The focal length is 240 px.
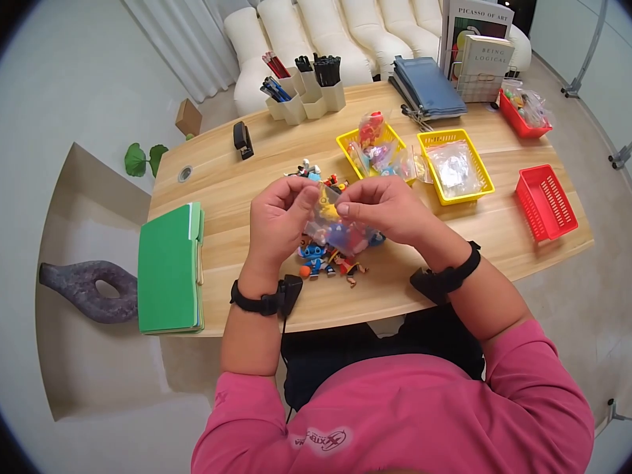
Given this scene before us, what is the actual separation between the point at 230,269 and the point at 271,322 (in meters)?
0.193

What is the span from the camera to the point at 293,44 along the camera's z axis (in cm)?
141.8

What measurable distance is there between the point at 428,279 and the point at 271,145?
0.469 metres

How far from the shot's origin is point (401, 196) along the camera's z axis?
0.304 metres

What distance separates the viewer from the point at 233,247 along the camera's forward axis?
52.3cm

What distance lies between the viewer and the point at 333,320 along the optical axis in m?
0.405

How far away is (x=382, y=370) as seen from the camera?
35.2 cm

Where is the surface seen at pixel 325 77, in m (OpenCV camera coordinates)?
(0.018, -0.366, 0.470)

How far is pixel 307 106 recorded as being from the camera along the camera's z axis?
54.0 cm

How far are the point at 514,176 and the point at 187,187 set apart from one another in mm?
837

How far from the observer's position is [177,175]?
638mm

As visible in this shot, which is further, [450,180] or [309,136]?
[309,136]

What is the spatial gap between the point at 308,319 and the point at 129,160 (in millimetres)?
1291

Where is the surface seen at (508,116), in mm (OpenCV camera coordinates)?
(504, -322, 428)

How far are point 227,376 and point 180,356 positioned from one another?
1.239m

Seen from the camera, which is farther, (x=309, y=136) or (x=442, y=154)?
(x=309, y=136)

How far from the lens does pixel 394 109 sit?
1.728 ft

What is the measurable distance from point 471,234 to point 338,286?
0.912ft

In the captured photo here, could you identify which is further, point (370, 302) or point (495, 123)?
point (495, 123)

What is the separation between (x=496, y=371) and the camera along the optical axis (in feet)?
0.779

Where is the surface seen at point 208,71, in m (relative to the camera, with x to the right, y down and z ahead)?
(-1.008, -1.503, 1.687)
